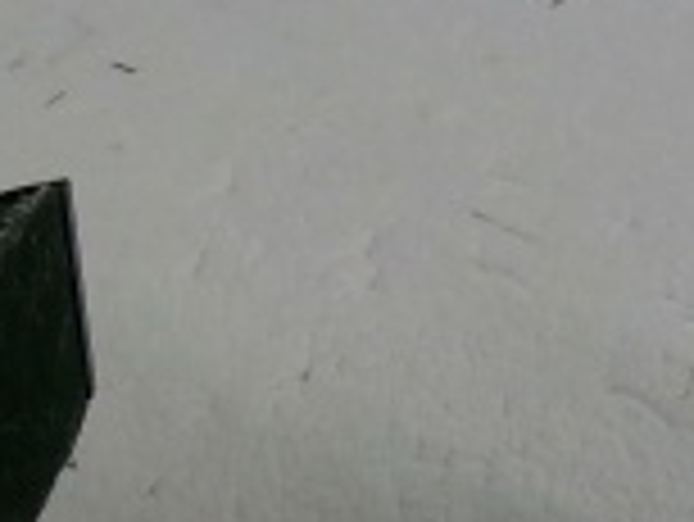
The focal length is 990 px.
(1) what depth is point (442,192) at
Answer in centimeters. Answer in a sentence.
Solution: Seen from the camera, point (442,192) lies at a depth of 17.2 cm.
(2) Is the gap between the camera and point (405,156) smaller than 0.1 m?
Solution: no
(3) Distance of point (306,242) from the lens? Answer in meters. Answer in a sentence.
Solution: Measured from the camera, point (306,242) is 0.164 m away.
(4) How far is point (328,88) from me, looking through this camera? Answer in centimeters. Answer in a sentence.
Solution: From the viewpoint of this photo, point (328,88) is 19.0 cm away.
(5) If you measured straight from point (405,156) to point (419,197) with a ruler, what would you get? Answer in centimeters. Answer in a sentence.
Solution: distance from point (405,156) to point (419,197) is roughly 1.1 cm
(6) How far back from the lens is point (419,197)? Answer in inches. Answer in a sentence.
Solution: The estimated depth of point (419,197) from the camera is 6.7 in.
